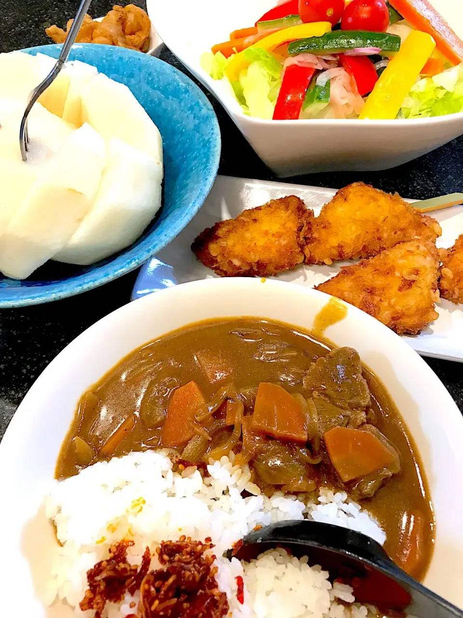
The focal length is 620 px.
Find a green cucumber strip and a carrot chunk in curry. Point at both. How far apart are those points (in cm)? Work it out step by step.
Green cucumber strip: at (346, 42), depth: about 40.4 cm
Carrot chunk in curry: at (356, 452), depth: about 28.3 cm
Offset across the image: about 23.9 cm
Depth offset = 40.4 - 28.3 = 12.1 cm
Total distance = sqrt(offset across the image^2 + depth offset^2) = sqrt(23.9^2 + 12.1^2) = 26.8 cm
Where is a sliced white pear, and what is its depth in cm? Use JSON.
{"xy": [117, 205], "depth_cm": 31.9}
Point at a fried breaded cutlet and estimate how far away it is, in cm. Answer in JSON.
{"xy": [365, 225], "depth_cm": 38.4}
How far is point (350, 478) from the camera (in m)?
0.28
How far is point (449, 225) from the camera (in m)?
0.40
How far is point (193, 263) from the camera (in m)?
0.39
